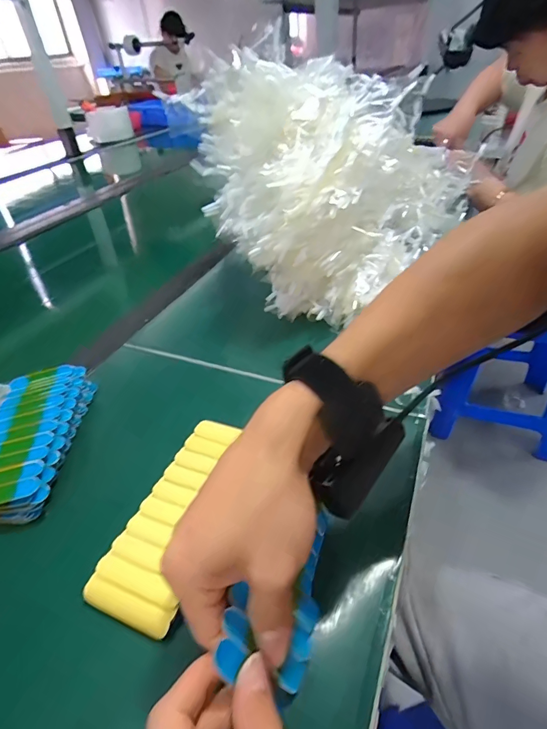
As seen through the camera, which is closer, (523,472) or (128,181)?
(523,472)

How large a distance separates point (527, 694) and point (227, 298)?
1.769 feet

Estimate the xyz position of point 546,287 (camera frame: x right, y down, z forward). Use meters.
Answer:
(0.166, -0.047, 0.244)

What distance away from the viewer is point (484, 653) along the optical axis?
0.421 metres

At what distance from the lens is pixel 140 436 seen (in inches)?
15.32

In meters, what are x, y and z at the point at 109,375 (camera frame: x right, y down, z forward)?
(-0.171, 0.012, 0.420)

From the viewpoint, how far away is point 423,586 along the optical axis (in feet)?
1.705

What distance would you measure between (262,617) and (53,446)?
0.733ft

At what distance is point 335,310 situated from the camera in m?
0.464

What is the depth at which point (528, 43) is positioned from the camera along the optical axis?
0.733 m

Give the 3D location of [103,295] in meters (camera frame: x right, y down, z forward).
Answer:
(-0.809, -0.330, 1.915)

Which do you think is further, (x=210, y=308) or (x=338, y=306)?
(x=210, y=308)

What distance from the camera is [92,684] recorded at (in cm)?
29.0

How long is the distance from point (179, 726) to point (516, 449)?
1.291 meters

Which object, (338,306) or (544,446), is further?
(544,446)

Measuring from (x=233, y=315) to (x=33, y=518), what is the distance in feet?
1.115

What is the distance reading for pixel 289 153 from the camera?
447 millimetres

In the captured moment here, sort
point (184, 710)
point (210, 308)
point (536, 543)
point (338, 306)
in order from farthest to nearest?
point (536, 543) > point (210, 308) > point (338, 306) > point (184, 710)

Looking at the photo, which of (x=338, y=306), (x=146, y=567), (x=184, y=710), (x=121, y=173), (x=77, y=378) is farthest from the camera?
(x=121, y=173)

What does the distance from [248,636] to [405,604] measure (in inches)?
16.24

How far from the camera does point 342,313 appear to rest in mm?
449

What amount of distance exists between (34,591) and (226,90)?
0.594 m

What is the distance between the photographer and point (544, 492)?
3.730 ft
